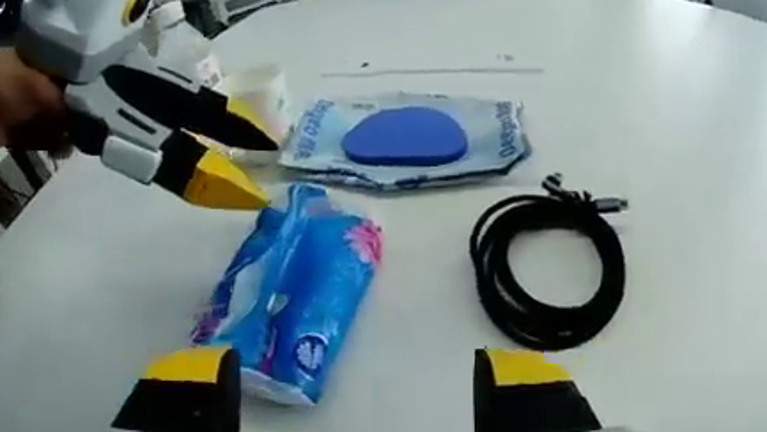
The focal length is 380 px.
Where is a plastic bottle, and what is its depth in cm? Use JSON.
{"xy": [185, 54], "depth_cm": 33.0}
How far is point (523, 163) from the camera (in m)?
0.293
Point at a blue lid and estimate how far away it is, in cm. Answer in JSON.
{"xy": [413, 135], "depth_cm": 33.1}
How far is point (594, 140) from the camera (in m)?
0.293
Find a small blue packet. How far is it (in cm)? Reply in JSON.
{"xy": [287, 298], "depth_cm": 21.0}
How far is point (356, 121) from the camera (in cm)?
36.7
